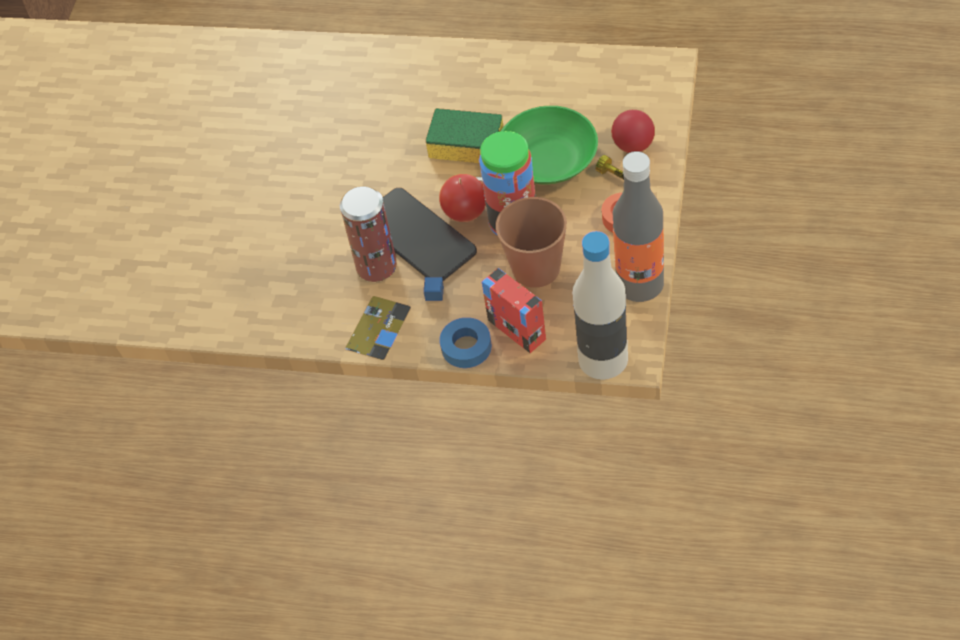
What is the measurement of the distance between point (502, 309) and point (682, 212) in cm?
137.2

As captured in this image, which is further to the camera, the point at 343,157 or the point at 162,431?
the point at 162,431

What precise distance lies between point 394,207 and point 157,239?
0.316 meters

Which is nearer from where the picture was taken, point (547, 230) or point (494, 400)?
point (547, 230)

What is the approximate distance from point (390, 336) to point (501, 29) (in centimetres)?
172.1

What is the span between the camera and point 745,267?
3239 mm

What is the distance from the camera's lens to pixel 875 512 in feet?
9.554

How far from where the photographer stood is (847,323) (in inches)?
123.73

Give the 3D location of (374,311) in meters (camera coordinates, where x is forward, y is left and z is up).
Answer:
(2.111, 0.132, 0.011)

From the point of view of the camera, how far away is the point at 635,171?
1902mm

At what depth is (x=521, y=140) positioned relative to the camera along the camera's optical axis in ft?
6.751

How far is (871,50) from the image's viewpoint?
11.585 feet

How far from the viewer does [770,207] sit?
10.884ft

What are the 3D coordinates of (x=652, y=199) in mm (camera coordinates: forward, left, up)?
(1954, -200, 140)

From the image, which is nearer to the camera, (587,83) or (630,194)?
(630,194)

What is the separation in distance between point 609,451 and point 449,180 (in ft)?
3.313

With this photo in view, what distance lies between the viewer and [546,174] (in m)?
2.208
